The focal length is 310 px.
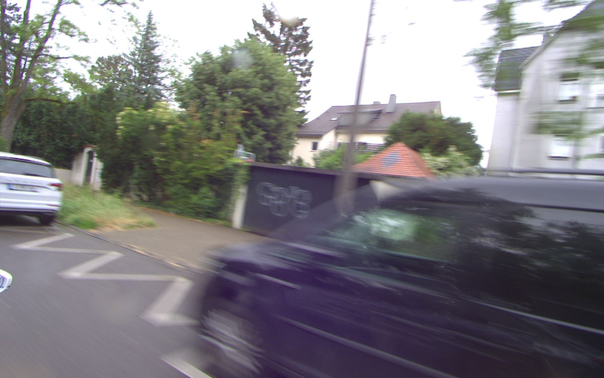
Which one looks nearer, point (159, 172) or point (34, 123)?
point (159, 172)

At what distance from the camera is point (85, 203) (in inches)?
347

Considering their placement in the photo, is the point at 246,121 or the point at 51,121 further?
the point at 246,121

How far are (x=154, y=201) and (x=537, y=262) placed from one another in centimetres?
1455

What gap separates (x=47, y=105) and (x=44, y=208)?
45.3 ft

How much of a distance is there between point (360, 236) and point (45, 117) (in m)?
20.9

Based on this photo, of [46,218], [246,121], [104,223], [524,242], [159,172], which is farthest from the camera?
[246,121]

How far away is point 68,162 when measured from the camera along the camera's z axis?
1923 centimetres

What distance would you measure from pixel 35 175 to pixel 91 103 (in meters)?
14.3

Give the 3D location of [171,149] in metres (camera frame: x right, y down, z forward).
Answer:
(-5.12, -1.80, 12.09)

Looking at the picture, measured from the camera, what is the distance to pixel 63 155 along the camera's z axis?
18.5 meters

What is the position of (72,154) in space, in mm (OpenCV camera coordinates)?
(-14282, -2567, 19232)

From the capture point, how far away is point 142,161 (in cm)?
1322

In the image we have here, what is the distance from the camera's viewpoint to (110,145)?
14803 millimetres

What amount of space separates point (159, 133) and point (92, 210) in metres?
4.83

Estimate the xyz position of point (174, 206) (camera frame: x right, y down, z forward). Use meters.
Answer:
(-5.25, 0.36, 12.64)

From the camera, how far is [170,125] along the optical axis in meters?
13.0

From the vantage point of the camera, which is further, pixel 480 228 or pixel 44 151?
pixel 44 151

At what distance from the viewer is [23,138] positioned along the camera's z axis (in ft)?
61.6

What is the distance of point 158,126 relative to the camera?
40.8 feet

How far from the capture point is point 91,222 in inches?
320

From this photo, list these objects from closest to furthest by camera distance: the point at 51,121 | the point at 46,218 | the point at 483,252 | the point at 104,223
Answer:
the point at 483,252, the point at 46,218, the point at 104,223, the point at 51,121

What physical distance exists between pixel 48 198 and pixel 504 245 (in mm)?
9054
